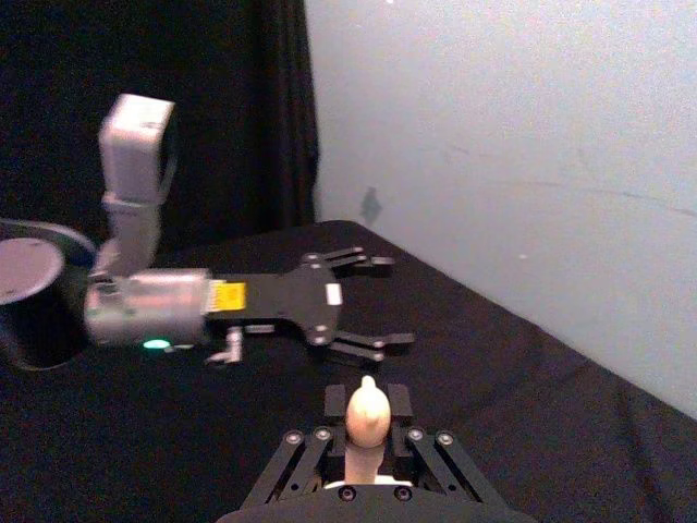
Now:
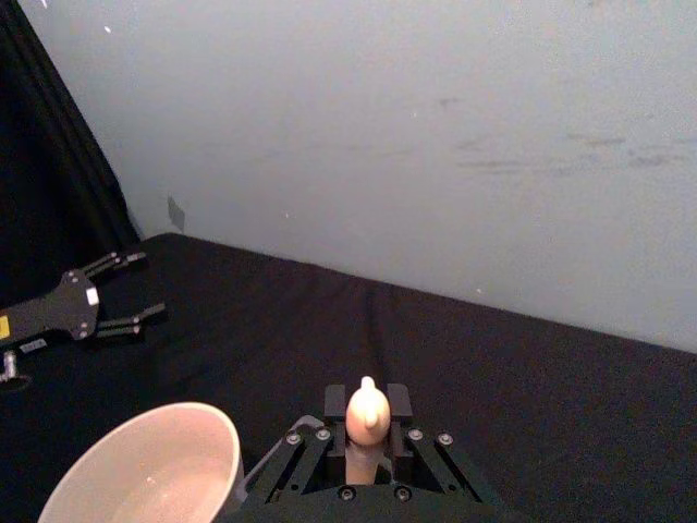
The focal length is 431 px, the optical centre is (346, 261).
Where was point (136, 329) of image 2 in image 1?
[377, 356]
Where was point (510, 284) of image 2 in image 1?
out of view
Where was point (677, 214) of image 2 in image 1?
out of view
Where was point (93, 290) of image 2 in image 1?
[334, 286]
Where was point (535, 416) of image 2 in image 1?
out of view
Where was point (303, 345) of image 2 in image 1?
[530, 436]
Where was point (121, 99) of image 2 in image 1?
[366, 76]
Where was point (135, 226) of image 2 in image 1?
[316, 202]
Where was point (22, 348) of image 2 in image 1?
[249, 327]
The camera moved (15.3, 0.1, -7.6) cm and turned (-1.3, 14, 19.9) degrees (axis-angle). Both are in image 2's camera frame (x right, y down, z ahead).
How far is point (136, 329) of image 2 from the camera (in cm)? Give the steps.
Same point in image 1: (377, 356)
Lens distortion: small
Corrected for the turn = (377, 356) rotated by (1.3, -14, -19.9) degrees = (302, 348)
Shift in x = 302 − 136 = 166 px
Pixels from centre = 302 − 346 = -44 px
Depth = (focal length × move right − pixels from centre × move ahead) / shift = (431 × 15.3 − (-44) × (-7.6)) / 166 = (6594.3 − 334.4) / 166 = 6259.9 / 166 = 37.7 cm
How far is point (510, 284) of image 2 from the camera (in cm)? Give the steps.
Same point in image 1: out of view, so can't triangulate
Estimated depth ≈ 44.3 cm
